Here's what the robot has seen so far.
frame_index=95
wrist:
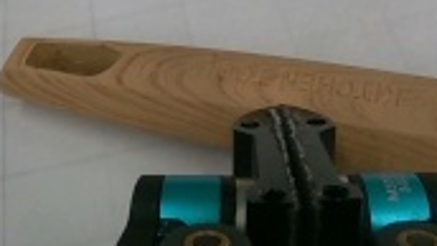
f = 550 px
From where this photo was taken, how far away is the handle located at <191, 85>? 10.4 centimetres.
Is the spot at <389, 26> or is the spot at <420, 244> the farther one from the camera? The spot at <389, 26>.
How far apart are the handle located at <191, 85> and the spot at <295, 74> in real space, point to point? 1.9 centimetres.
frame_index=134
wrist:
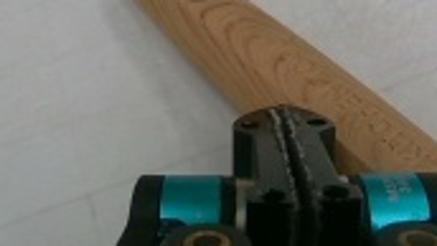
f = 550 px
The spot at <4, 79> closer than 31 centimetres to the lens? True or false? True.
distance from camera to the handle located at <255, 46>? 11.0 centimetres.
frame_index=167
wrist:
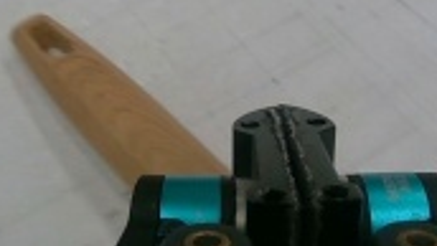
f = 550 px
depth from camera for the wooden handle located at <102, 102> 17.1 centimetres.
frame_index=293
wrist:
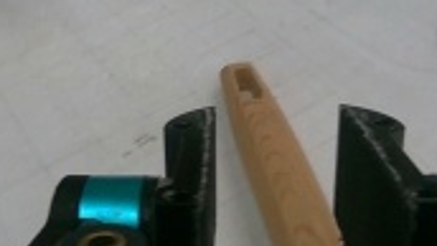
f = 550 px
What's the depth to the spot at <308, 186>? 18.4 centimetres.
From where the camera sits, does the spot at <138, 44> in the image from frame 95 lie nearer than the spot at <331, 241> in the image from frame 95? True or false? False.
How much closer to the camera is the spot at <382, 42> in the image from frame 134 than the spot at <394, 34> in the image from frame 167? 5.4 centimetres.
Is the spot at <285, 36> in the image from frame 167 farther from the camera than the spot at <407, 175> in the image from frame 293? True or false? True.
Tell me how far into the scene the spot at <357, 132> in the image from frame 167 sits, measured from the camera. 16.6 centimetres.
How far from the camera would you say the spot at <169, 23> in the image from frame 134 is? 13.5 centimetres.
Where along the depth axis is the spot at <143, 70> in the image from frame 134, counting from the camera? 13.7 centimetres.
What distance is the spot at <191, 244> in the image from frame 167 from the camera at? 6.9 centimetres.
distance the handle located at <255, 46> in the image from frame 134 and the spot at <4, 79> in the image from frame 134 6.9 centimetres.
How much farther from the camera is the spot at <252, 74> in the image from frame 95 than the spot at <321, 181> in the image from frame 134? 2.4 centimetres.
